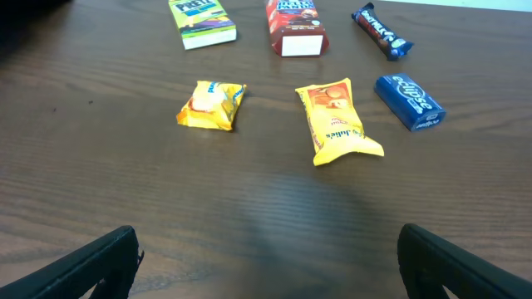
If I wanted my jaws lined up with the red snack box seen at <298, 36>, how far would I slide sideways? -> Right: 1.7 inches.
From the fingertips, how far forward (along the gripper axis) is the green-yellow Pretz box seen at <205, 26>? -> Approximately 13.6 inches.
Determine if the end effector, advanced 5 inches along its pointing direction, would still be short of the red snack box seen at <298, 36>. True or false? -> True.
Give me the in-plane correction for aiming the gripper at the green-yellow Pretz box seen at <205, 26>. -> Left: 3.3 inches, then up: 2.8 inches.
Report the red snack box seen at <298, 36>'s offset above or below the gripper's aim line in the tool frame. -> Up: 2.3 inches.
